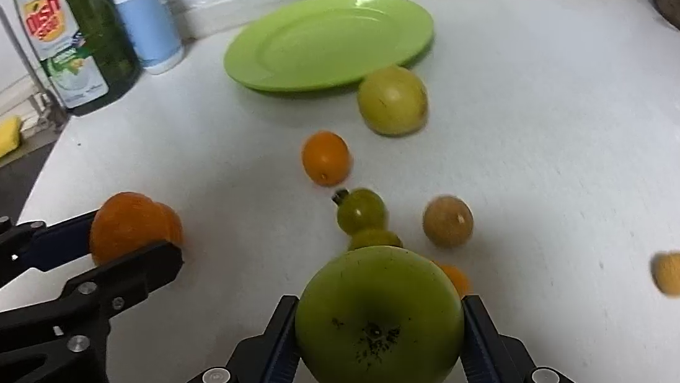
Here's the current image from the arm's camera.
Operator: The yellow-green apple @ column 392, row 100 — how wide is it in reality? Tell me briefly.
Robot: Looks like 1.9 inches.
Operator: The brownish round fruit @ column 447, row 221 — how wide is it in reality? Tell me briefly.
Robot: Looks like 1.1 inches.
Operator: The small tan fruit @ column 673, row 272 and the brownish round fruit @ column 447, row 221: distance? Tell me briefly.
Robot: Just about 5.4 inches.
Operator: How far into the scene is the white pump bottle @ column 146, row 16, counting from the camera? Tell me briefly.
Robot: 13.6 inches from the camera.
